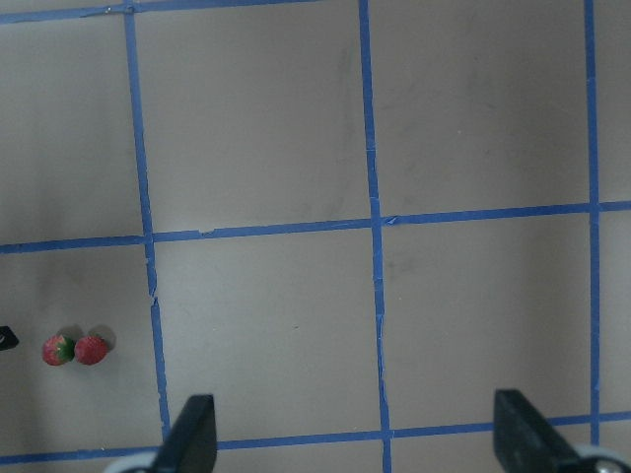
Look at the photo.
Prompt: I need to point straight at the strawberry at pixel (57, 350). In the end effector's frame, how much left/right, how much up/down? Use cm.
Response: left by 28.2 cm, then down by 9.0 cm

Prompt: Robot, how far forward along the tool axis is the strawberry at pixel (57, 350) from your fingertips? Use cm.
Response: 29.9 cm

